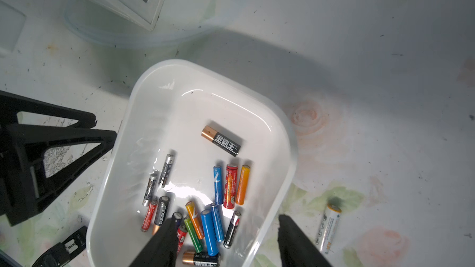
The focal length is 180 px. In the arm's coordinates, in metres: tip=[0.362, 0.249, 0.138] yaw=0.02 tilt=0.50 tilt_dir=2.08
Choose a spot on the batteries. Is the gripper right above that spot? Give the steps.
Batteries: pixel (209, 232)
Spot straight below the gripper: (248, 162)
Error right in the picture ≈ -0.047 m
Error up in the picture ≈ -0.083 m
Picture right, in the arm's axes = (cos(yaw), sin(yaw)) = (cos(0.02), sin(0.02)) = (1.000, 0.020)
Picture up, in the arm's axes = (-sin(yaw), cos(yaw)) = (-0.020, 1.000)
Move = error right × picture right + error up × picture up = -0.047 × (1.000, 0.020) + (-0.083) × (-0.020, 1.000) = (-0.045, -0.084) m
Target = tip + move = (0.362, 0.249) + (-0.045, -0.084) = (0.317, 0.165) m
Distance to move = √((-0.045)² + (-0.084)²) = 0.095 m
Lined up (within 0.02 m)? 0.095 ≥ 0.02, so no
